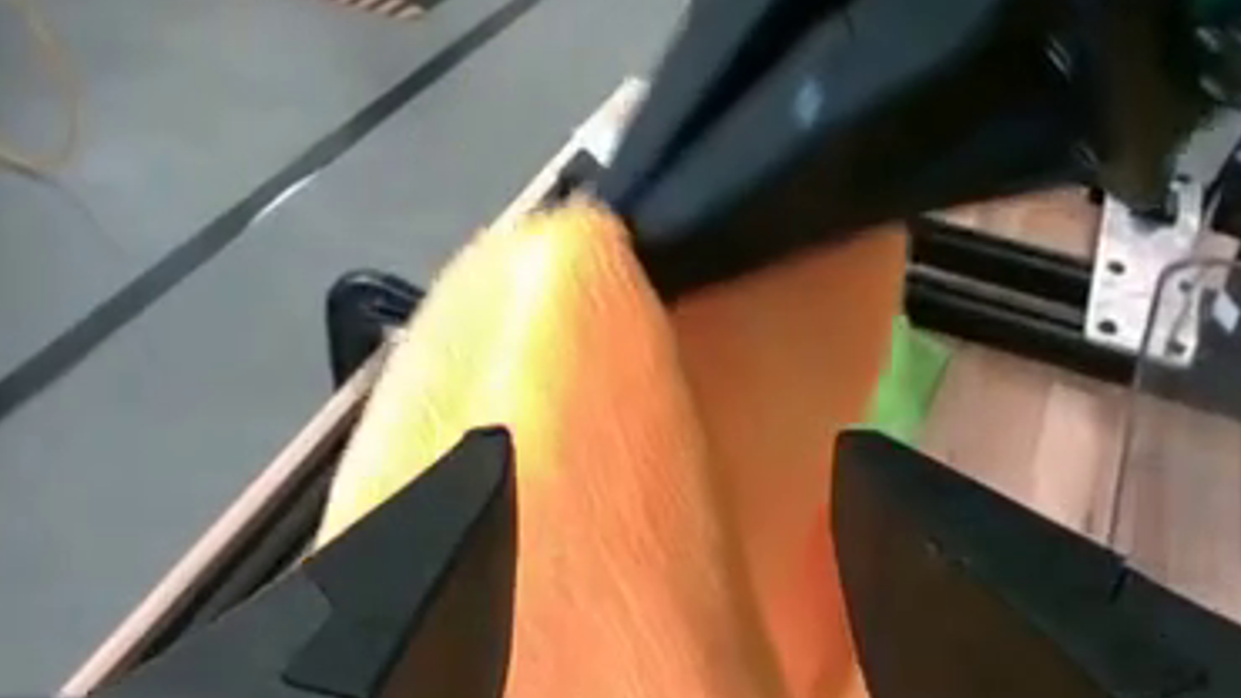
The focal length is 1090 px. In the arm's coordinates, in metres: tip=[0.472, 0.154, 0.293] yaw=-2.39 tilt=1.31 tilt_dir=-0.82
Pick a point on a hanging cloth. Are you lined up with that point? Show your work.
Hanging cloth: pixel (638, 515)
Where the gripper would land if lowered vertically: (664, 634)
Gap right in the image ≈ -0.003 m
Gap up in the image ≈ 0.013 m
Image right, in the arm's axes = (cos(yaw), sin(yaw)) = (cos(-2.39), sin(-2.39)) = (-0.731, -0.683)
Image up, in the arm's axes = (-sin(yaw), cos(yaw)) = (0.683, -0.731)
Move = gap right × image right + gap up × image up = -0.003 × (-0.731, -0.683) + 0.013 × (0.683, -0.731) = (0.011, -0.007) m
Target = tip + move = (0.472, 0.154) + (0.011, -0.007) = (0.483, 0.147) m
Distance to move = √(0.011² + (-0.007)²) = 0.013 m
Lined up (within 0.02 m)? 0.013 < 0.02, so yes
